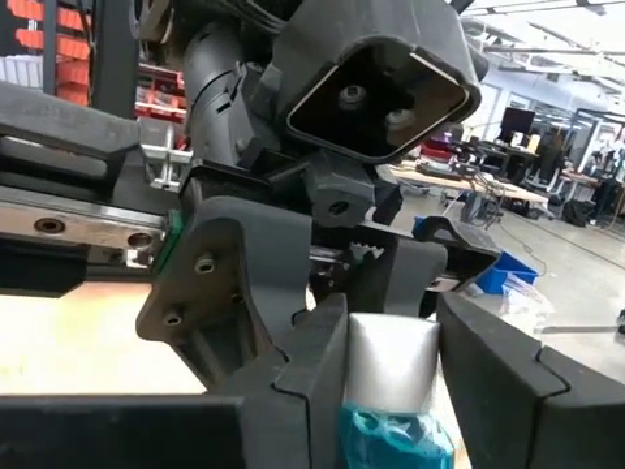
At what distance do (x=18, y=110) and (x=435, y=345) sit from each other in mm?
99

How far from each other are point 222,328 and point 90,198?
0.162ft

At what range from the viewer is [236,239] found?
10.5cm

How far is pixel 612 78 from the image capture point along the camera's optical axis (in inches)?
186.94

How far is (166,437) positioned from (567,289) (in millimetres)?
3898

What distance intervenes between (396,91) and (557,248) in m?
5.070

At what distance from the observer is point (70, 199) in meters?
0.106

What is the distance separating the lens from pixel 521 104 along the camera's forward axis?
197.32 inches

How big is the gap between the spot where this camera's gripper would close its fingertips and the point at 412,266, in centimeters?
3.0

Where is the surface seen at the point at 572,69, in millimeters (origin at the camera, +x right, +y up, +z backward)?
(3149, 2000, -4809)

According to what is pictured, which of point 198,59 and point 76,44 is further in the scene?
point 76,44

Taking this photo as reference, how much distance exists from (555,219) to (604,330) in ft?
9.541

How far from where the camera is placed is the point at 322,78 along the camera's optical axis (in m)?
0.115

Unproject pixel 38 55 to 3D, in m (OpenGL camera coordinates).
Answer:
(-1.408, 0.925, -2.290)

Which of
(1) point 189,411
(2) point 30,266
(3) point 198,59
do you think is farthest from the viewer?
(3) point 198,59

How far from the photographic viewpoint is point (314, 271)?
0.150 m

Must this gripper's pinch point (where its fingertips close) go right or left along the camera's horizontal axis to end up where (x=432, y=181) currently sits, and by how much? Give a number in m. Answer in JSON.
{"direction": "right", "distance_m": 0.665}

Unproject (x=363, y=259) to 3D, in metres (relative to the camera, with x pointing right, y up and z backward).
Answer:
(0.018, -0.009, -0.147)

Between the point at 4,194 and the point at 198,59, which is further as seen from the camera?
the point at 198,59

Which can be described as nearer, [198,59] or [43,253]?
[43,253]

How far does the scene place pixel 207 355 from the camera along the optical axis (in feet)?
0.404

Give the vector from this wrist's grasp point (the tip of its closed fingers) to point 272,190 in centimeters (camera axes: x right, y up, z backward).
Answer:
(-3.2, 3.2, -2.2)

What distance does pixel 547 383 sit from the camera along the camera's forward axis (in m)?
0.058

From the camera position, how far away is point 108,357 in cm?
38.9

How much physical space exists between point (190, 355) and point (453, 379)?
7.7 centimetres

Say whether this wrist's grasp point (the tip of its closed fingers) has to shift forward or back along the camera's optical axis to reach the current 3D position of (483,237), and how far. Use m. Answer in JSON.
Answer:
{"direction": "forward", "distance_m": 0.063}

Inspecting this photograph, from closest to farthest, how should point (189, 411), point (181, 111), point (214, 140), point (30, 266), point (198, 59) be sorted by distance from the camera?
point (189, 411), point (30, 266), point (214, 140), point (198, 59), point (181, 111)
